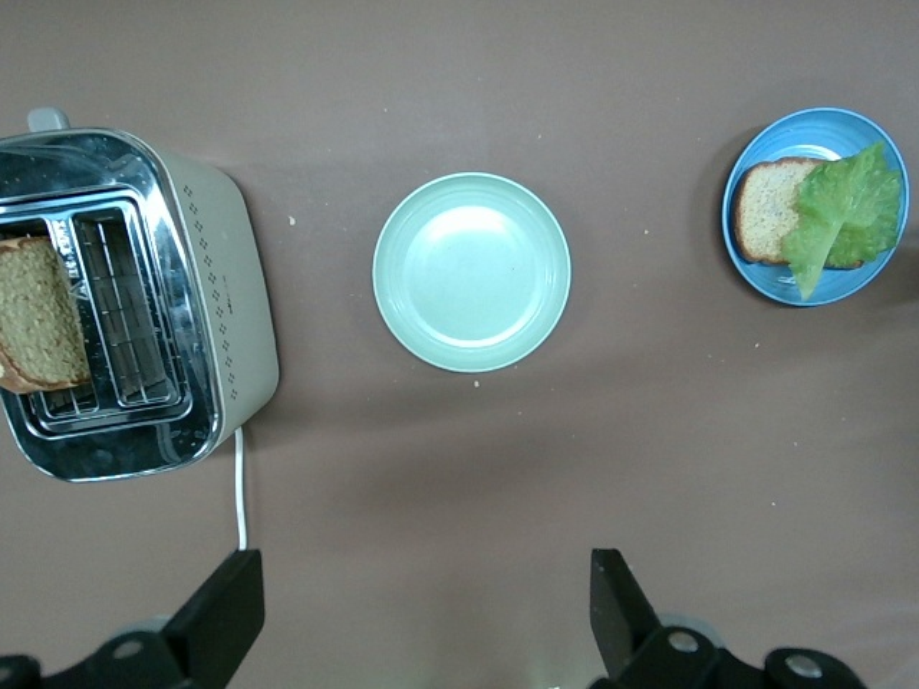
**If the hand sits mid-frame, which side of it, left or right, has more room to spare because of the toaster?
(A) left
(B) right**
(B)

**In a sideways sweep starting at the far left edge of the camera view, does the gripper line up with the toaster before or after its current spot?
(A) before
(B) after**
(A)

